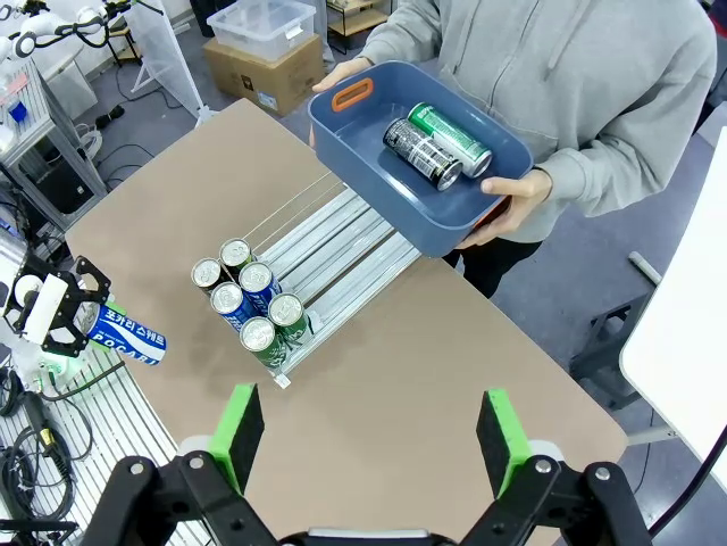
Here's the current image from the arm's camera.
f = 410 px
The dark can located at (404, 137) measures 0.048 m across.
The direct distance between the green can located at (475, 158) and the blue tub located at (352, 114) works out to 0.213 m.
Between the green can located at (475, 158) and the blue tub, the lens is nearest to the green can.
